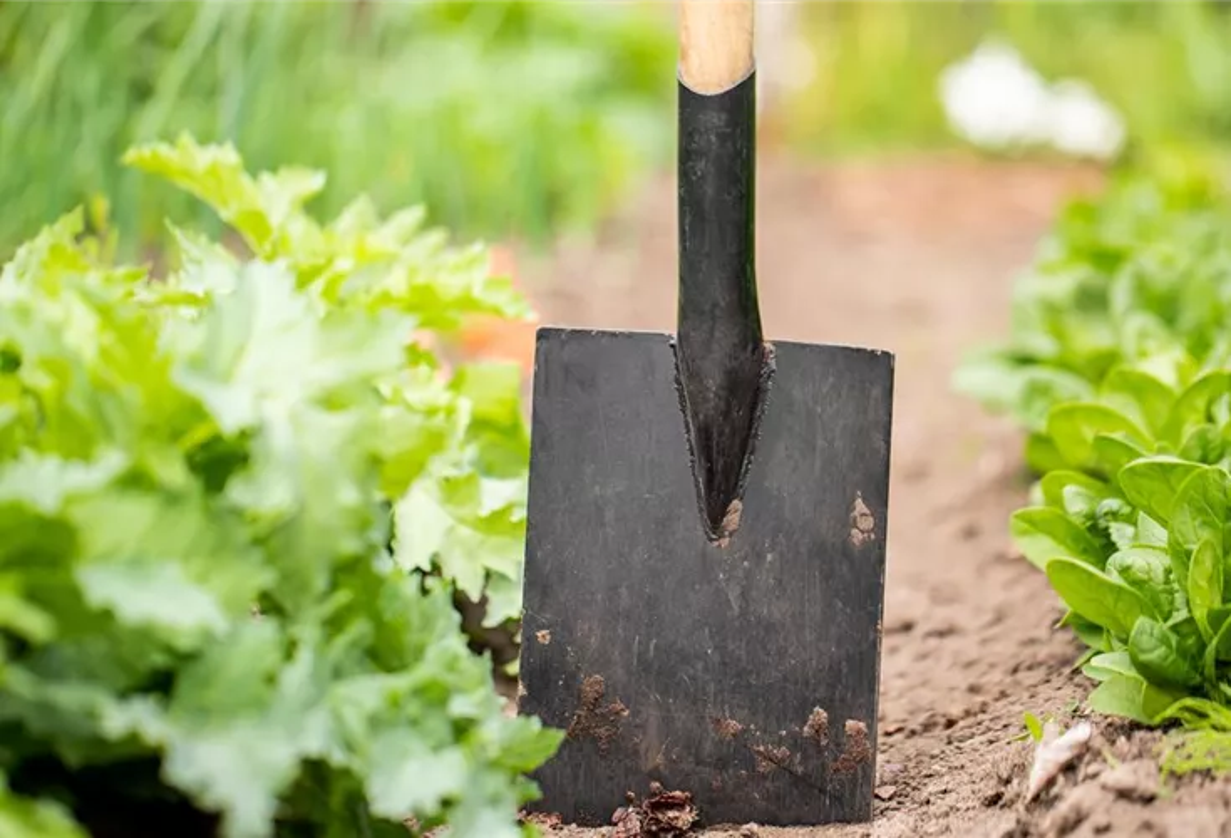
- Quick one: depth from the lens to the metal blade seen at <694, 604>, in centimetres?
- 109.7 cm
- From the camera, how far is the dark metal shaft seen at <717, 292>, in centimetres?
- 112.8 cm
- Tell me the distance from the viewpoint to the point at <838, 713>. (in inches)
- 42.5 in
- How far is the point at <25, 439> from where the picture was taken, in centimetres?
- 87.4 cm
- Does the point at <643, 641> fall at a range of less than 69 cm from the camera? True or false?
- false
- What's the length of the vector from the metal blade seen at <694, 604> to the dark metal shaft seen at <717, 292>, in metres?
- 0.168 m
